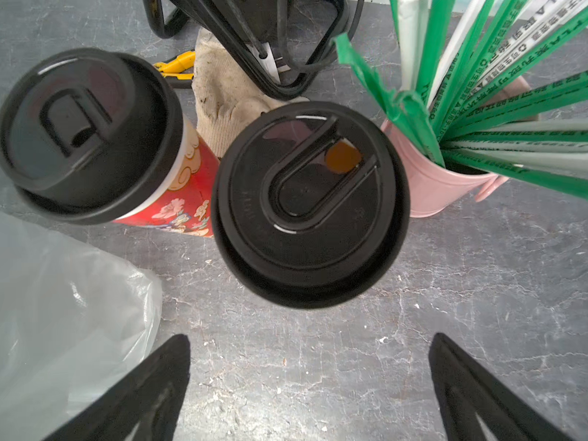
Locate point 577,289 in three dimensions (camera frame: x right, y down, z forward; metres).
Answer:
(0.288, 0.066, 0.233)

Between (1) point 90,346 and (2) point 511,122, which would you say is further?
(1) point 90,346

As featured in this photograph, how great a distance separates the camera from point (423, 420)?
230 millimetres

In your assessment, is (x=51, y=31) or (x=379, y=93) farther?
(x=51, y=31)

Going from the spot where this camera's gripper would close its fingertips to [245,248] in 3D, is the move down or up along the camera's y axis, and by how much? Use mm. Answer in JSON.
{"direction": "up", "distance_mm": 38}

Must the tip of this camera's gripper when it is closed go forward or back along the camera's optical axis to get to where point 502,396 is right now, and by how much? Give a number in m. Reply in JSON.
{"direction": "back", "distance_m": 0.034}

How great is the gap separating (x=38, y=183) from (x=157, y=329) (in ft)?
0.697

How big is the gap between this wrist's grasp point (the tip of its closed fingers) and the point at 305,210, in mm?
52

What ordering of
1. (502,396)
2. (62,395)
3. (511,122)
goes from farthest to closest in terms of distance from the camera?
(62,395)
(511,122)
(502,396)

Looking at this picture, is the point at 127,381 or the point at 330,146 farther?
the point at 330,146

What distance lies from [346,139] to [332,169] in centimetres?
1.5

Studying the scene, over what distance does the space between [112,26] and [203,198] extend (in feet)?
1.316

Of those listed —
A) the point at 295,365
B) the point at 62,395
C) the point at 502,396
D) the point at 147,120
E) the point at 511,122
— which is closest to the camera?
the point at 502,396

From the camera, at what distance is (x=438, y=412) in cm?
23.0

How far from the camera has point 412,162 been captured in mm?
180

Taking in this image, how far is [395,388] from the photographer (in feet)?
0.783

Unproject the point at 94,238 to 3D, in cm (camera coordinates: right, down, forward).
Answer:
(-24.1, 2.0, 31.8)

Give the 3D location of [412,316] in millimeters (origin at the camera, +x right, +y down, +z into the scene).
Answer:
(123, 92, 249)

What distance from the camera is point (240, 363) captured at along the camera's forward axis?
0.264m

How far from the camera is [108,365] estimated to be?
283mm

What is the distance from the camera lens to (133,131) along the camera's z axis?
0.389 feet

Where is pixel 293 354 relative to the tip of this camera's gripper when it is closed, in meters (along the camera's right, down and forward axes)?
(-0.006, 0.081, 0.162)

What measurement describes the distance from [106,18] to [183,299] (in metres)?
0.427

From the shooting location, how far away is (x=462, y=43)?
0.540ft

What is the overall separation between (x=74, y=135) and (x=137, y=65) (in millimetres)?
48

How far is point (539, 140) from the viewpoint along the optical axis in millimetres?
142

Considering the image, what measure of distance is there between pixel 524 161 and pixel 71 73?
23.8 cm
